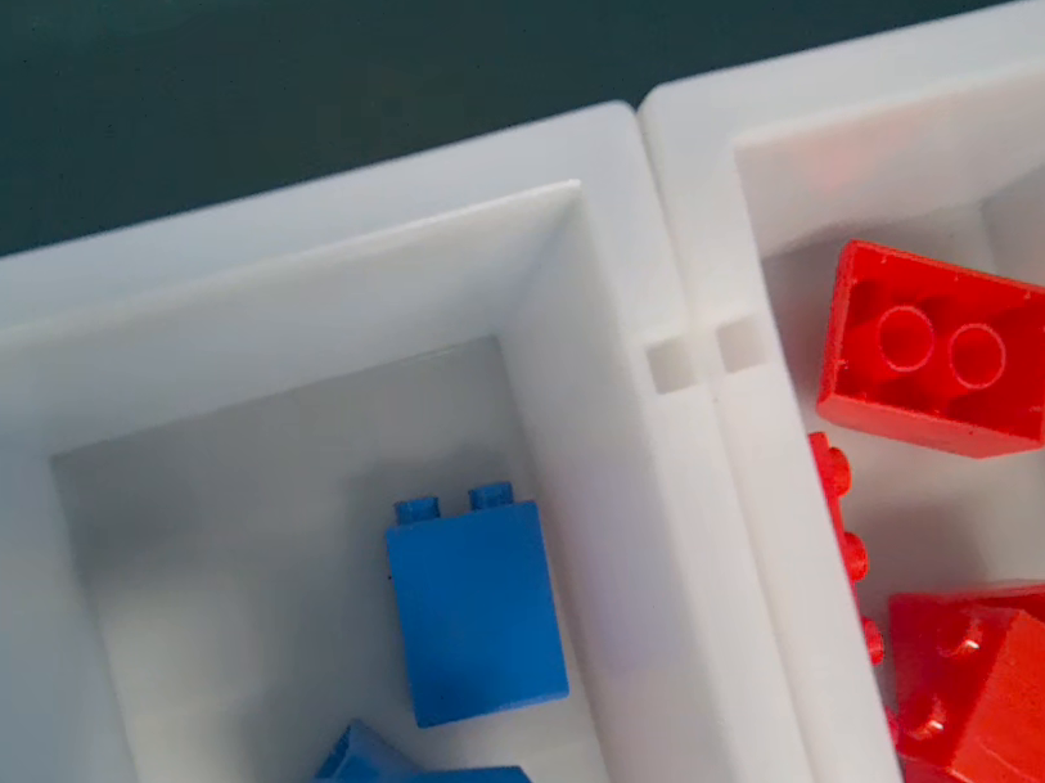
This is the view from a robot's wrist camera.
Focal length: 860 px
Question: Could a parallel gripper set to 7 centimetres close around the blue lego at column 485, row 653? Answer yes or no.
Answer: Yes.

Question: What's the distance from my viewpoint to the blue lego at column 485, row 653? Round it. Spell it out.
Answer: Eighteen centimetres.

